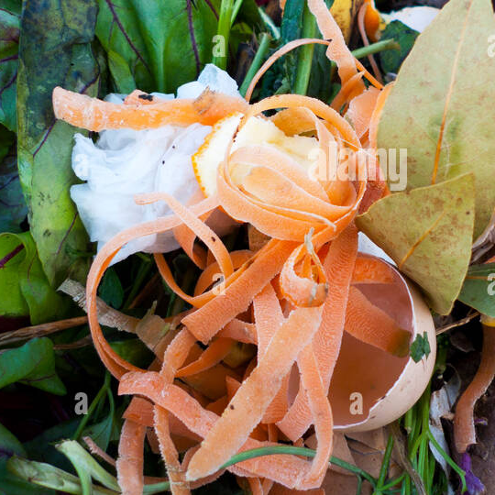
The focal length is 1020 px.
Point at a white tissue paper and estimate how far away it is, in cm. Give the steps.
Pixel: (143, 172)
Opposite edges: (88, 234), (226, 74)
Size in pixels = √((226 - 88)² + (234 - 74)²) = 211 px
True size ≈ 5.9 cm
Depth = focal length · true size / size in pixels = 1020 · 5.9 / 211 = 28.5 cm
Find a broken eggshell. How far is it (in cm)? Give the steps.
Pixel: (379, 370)
Opposite edges: (362, 432), (403, 277)
Size in pixels = √((403 - 362)² + (432 - 277)²) = 160 px
True size ≈ 4.4 cm
Depth = focal length · true size / size in pixels = 1020 · 4.4 / 160 = 28.1 cm
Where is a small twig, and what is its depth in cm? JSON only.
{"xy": [8, 337], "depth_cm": 29.8}
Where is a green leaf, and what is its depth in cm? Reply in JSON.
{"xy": [37, 119], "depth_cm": 29.7}
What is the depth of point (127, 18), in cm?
31.8
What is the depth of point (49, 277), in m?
0.295
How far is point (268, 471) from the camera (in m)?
0.268
